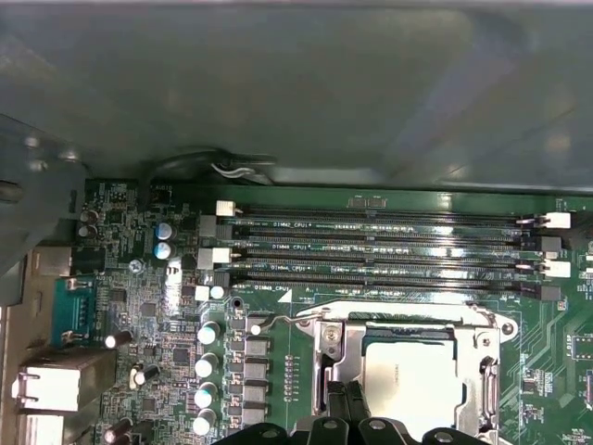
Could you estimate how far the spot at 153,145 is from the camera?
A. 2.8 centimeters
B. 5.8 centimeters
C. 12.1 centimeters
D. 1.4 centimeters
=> C
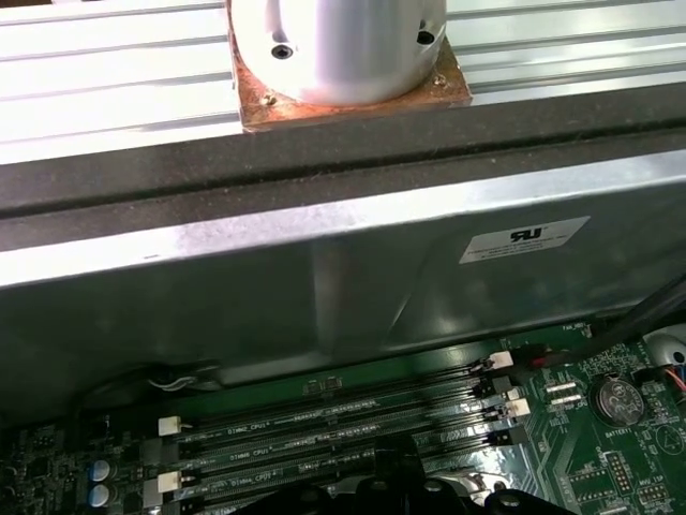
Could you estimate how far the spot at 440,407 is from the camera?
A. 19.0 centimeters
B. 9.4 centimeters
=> A
